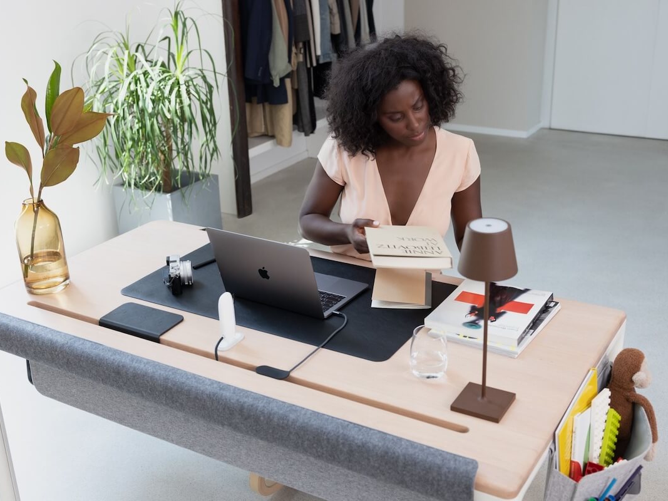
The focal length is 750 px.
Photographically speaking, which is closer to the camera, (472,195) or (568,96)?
(472,195)

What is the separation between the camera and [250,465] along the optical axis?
4.72 feet

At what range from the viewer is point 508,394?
1.33 metres

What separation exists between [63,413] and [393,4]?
424 centimetres

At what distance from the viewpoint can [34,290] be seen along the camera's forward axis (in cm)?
178

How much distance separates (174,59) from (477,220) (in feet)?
7.88

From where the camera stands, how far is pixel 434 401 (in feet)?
4.37

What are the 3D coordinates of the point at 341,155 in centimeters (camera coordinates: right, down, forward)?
(2, -26, 209)

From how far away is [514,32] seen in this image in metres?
5.37

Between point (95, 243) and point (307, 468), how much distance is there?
2545mm

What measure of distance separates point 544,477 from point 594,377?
798 millimetres

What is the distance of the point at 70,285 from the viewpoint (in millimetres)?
1827

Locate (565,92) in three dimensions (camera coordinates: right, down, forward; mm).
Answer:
(1740, -1183, 5685)

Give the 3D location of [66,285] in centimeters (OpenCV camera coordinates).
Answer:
(-65, 9, 182)

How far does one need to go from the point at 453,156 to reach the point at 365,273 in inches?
17.4

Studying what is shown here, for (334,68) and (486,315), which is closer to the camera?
(486,315)

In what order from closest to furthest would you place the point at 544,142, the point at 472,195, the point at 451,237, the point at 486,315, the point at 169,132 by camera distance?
the point at 486,315 → the point at 472,195 → the point at 169,132 → the point at 451,237 → the point at 544,142

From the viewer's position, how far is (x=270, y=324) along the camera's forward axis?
5.32 feet

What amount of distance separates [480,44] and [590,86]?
861mm

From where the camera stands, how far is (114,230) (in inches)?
146

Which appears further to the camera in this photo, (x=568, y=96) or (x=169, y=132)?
(x=568, y=96)

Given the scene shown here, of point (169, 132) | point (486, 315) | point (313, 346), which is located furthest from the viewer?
point (169, 132)

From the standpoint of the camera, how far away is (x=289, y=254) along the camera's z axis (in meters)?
1.52
